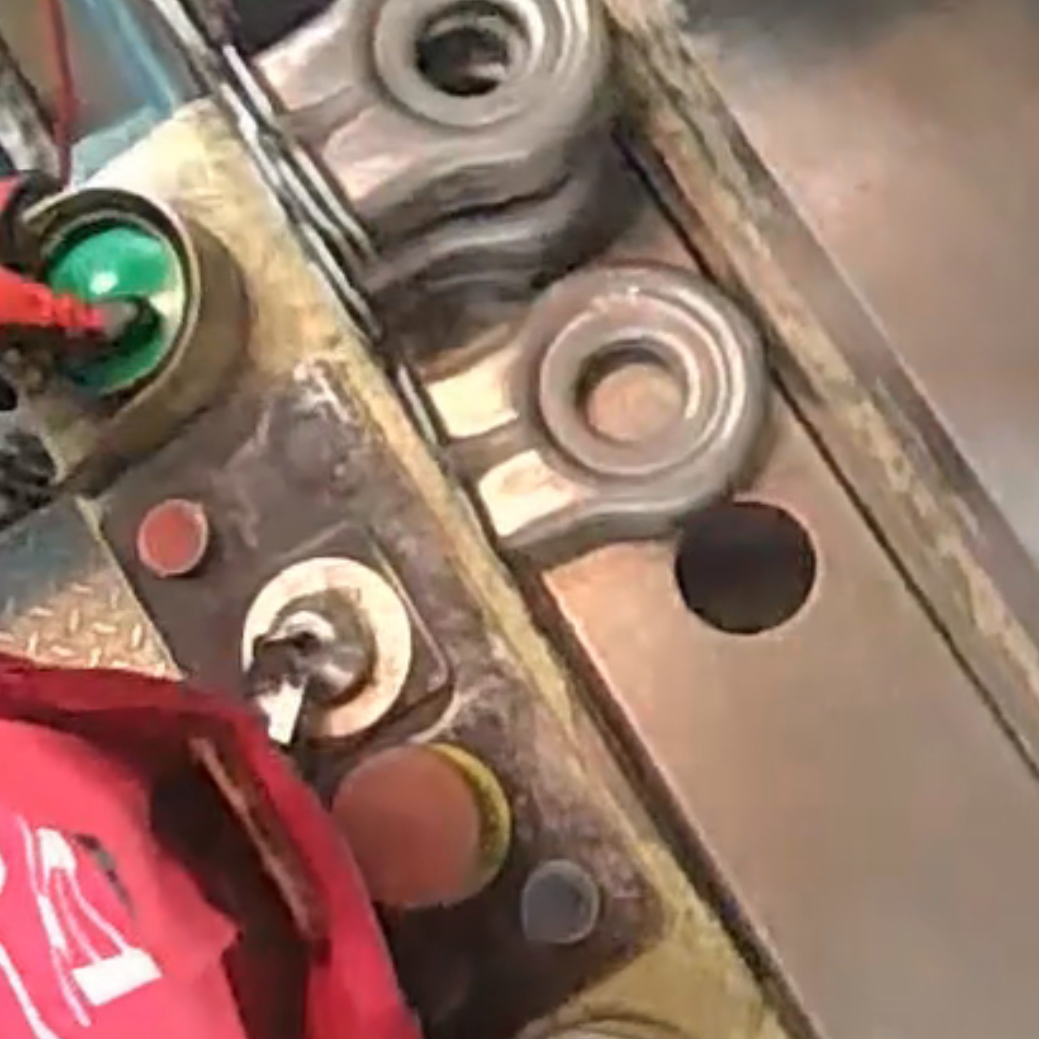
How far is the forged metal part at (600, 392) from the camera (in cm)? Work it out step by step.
Opposite edges: (472, 489), (758, 331)
True size ≈ 12.0 cm
Size in the image = √((758 − 472)² + (489 − 331)²) = 327 px
Focal length ≈ 1630 px
Depth = focal length × true size ÷ size in the image = 1630 × 12.0 ÷ 327 = 59.8 cm
